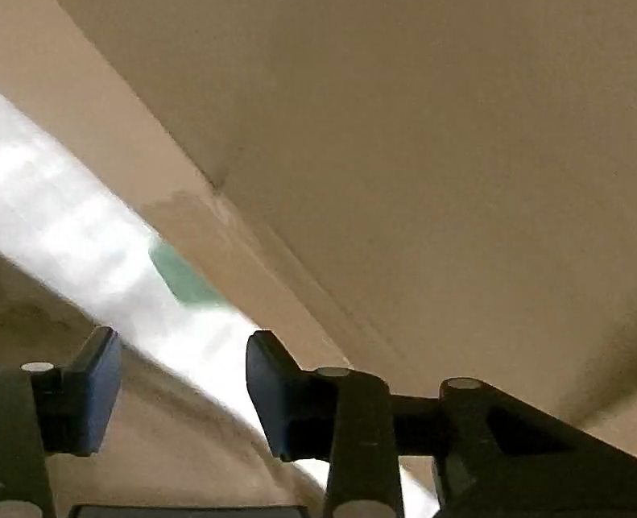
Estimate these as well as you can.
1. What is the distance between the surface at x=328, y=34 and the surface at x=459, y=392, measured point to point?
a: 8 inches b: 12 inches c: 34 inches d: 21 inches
a
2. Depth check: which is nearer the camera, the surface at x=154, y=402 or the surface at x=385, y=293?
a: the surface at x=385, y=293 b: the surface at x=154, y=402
b
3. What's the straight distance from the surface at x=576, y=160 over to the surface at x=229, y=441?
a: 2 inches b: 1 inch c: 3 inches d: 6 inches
d
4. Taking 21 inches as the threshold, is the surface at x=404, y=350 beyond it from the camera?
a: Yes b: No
b
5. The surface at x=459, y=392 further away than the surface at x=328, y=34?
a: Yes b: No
b
